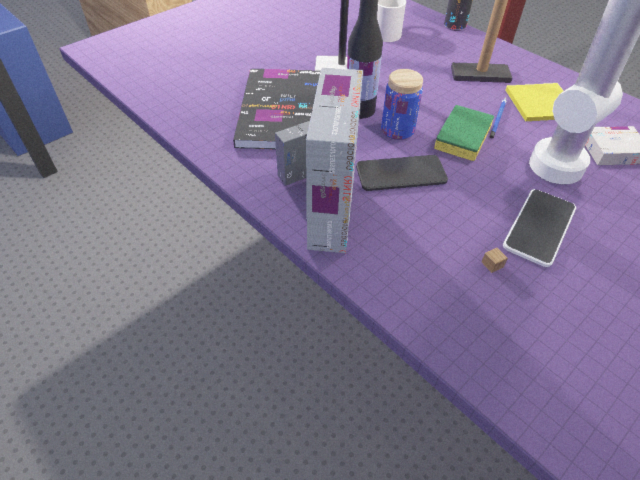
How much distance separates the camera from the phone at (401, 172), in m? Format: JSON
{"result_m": 0.83}
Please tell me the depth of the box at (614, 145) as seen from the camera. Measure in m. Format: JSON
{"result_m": 0.85}
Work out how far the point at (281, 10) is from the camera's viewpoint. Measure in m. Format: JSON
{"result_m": 1.23}
